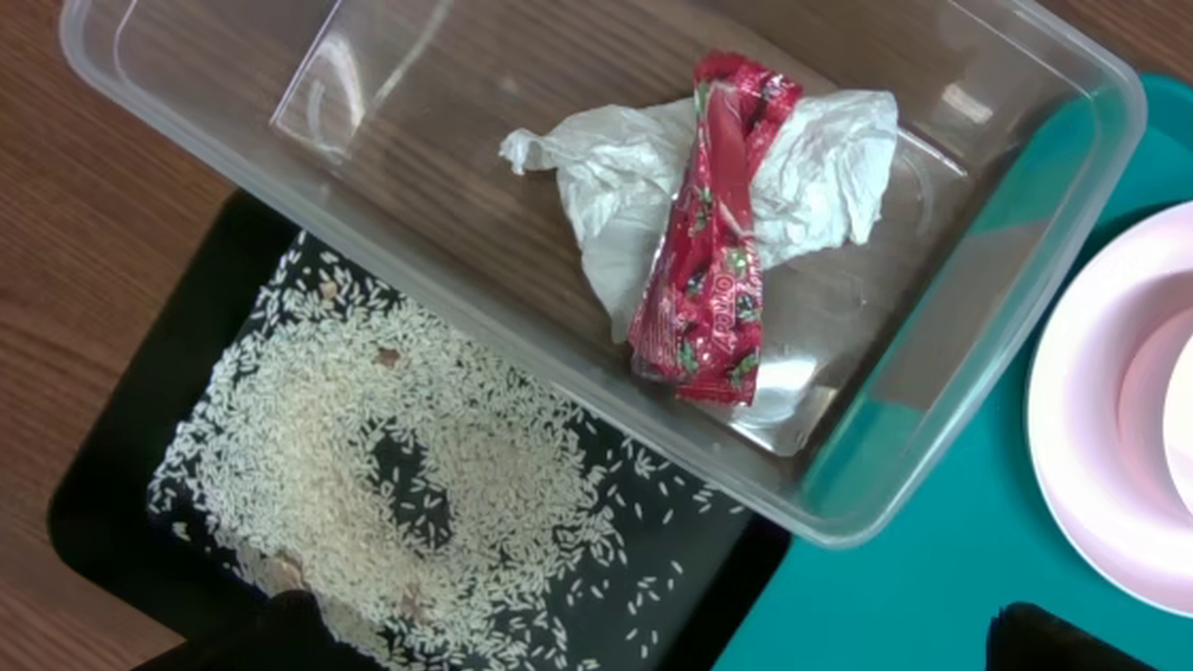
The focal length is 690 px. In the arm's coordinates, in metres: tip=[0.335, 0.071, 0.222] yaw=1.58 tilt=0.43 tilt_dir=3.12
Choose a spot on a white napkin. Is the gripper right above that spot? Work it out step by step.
White napkin: pixel (618, 150)
Spot straight below the gripper: (651, 447)
Error right in the picture ≈ -0.014 m
Error up in the picture ≈ 0.118 m
Picture right, in the arm's axes = (cos(yaw), sin(yaw)) = (cos(1.58), sin(1.58)) = (-0.009, 1.000)
Picture up, in the arm's axes = (-sin(yaw), cos(yaw)) = (-1.000, -0.009)
Move = error right × picture right + error up × picture up = -0.014 × (-0.009, 1.000) + 0.118 × (-1.000, -0.009) = (-0.118, -0.015) m
Goal = tip + move = (0.335, 0.071) + (-0.118, -0.015) = (0.217, 0.056) m
Distance to move = √((-0.118)² + (-0.015)²) = 0.119 m
Lined up (within 0.02 m)? 0.119 ≥ 0.02, so no
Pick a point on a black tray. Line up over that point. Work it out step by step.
Black tray: pixel (116, 550)
Spot straight below the gripper: (651, 447)
Error right in the picture ≈ -0.238 m
Error up in the picture ≈ -0.049 m
Picture right, in the arm's axes = (cos(yaw), sin(yaw)) = (cos(1.58), sin(1.58)) = (-0.009, 1.000)
Picture up, in the arm's axes = (-sin(yaw), cos(yaw)) = (-1.000, -0.009)
Move = error right × picture right + error up × picture up = -0.238 × (-0.009, 1.000) + (-0.049) × (-1.000, -0.009) = (0.051, -0.238) m
Goal = tip + move = (0.335, 0.071) + (0.051, -0.238) = (0.386, -0.167) m
Distance to move = √(0.051² + (-0.238)²) = 0.243 m
Lined up before the move (within 0.02 m)? 0.243 ≥ 0.02, so no
